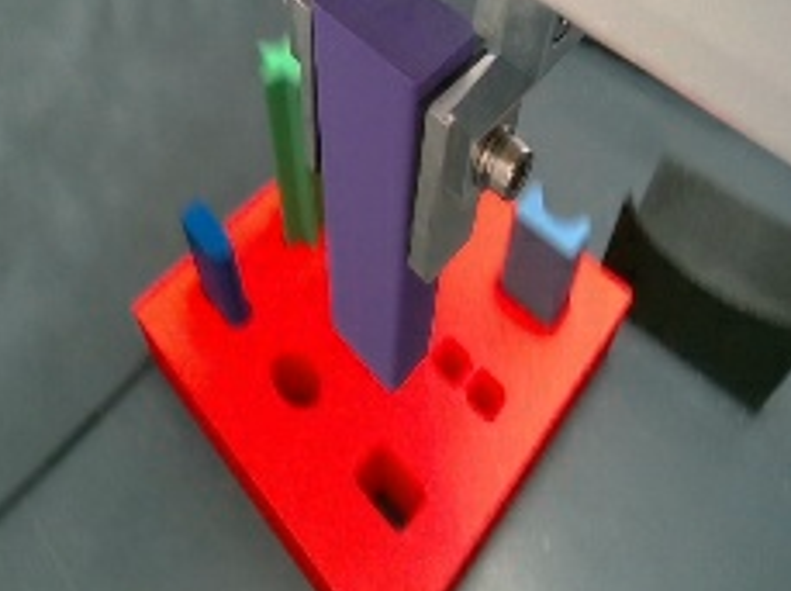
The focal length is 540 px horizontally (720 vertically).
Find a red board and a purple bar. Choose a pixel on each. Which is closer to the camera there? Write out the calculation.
Red board: pixel (371, 478), depth: about 31.8 cm
Purple bar: pixel (385, 46), depth: about 12.2 cm
Comparison: 12.2 < 31.8
Answer: purple bar
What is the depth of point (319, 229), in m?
0.379
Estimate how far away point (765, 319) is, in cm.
31.9
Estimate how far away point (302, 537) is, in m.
0.279
